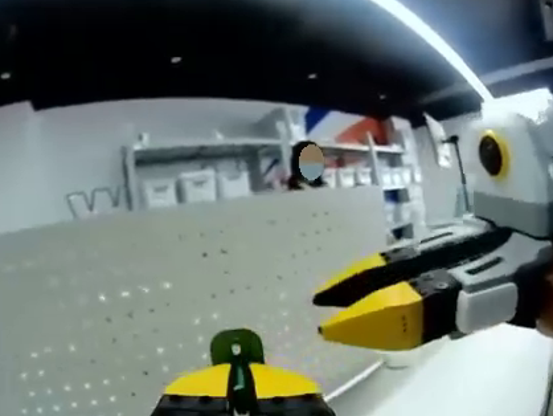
how far away is pixel (128,7) from pixel (439,194)
(in metres) -> Close to 5.23 m.
Has pixel (417,178) got more than 3.3 m of space between it and the camera? Return a boolean. -> true
Next, the distance between pixel (159,115) and pixel (417,178). (in metres) -> Looks like 4.06 m.
Say the depth of pixel (128,7). (in metres) -> Estimated at 1.52 m.
What is the Euclidean distance between pixel (78,187) and pixel (413,168), in metres? -> Somewhere around 4.78 m.
Tell me the distance between the camera and pixel (439,194). (in metres) -> Its depth is about 4.56 m.
